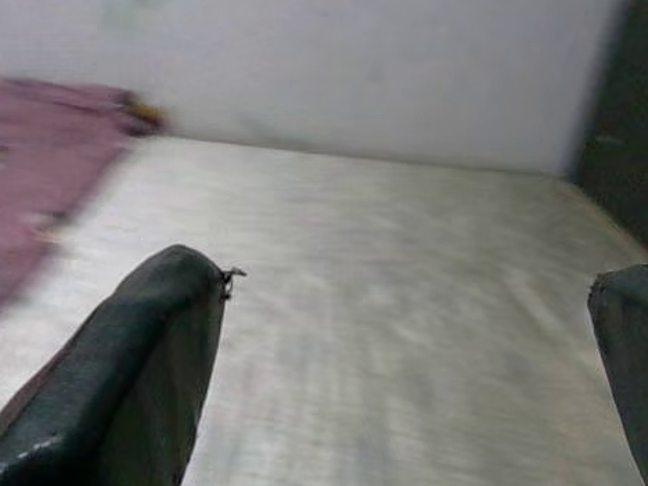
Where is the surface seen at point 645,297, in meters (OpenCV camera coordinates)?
(0.049, 0.008, 0.082)

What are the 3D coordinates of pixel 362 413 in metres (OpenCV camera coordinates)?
(0.044, 0.192, 0.630)

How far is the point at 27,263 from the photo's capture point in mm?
812

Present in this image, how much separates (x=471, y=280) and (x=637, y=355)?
855 mm

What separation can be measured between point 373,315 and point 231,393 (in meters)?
0.246

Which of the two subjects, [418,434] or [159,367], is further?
[418,434]

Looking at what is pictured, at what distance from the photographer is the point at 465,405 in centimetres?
65.9

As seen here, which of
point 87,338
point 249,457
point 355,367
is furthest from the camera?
point 355,367

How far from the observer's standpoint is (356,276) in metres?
0.890

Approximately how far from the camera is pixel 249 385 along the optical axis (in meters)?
0.652

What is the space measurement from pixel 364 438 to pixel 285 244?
42.3 centimetres

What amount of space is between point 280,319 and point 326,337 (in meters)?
0.070

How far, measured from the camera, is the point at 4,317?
0.724 metres

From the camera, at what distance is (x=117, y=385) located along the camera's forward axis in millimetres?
63

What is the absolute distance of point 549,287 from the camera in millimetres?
922

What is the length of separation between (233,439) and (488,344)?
37.7 centimetres

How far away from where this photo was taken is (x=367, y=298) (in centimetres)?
83.8

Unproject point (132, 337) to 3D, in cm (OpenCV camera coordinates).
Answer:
(-2.3, 1.1, 6.8)

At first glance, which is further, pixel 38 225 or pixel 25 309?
pixel 38 225

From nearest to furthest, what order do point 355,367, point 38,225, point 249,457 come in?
point 249,457 → point 355,367 → point 38,225

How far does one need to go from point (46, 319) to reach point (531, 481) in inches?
23.71

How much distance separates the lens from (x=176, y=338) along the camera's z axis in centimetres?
7.6

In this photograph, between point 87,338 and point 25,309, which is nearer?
point 87,338
